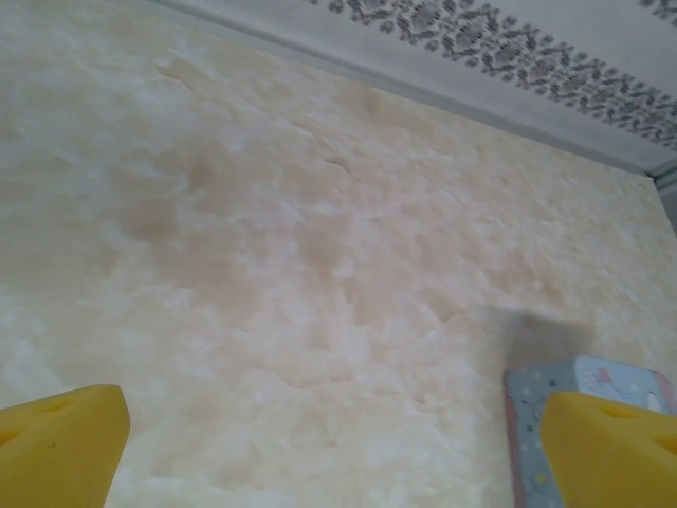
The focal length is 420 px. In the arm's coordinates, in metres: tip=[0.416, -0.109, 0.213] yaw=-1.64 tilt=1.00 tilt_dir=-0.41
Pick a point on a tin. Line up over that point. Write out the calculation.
Tin: at (577, 382)
Where the gripper would land: (182, 441)
Offset right in the image ≈ 0.268 m
Offset up in the image ≈ 0.046 m
Image right, in the arm's axes = (cos(yaw), sin(yaw)) = (cos(-1.64), sin(-1.64)) = (-0.069, -0.998)
Image up, in the arm's axes = (-sin(yaw), cos(yaw)) = (0.998, -0.069)
Move = offset right * image right + offset up * image up = 0.268 * (-0.069, -0.998) + 0.046 * (0.998, -0.069) = (0.027, -0.271) m
New position = tip + move = (0.416, -0.109) + (0.027, -0.271) = (0.443, -0.380) m
Length of the move = sqrt(0.027^2 + (-0.271)^2) = 0.272 m
Lined up already (within 0.02 m)? 0.272 >= 0.02, so no
